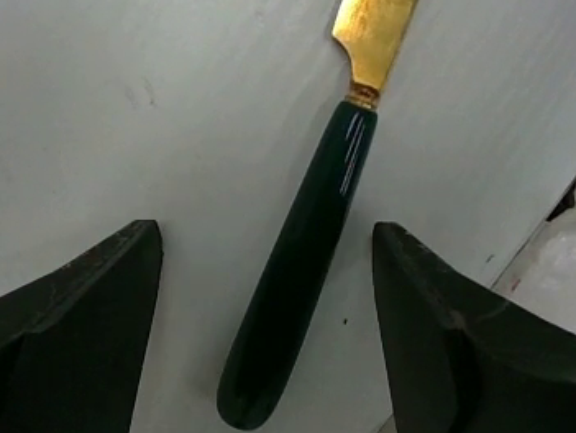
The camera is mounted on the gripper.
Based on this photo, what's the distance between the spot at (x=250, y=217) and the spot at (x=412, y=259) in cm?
5.0cm.
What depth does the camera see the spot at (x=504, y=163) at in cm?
15.2cm.
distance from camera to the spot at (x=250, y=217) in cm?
15.5cm.
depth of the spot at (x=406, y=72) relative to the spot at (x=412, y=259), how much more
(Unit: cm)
3.0cm.
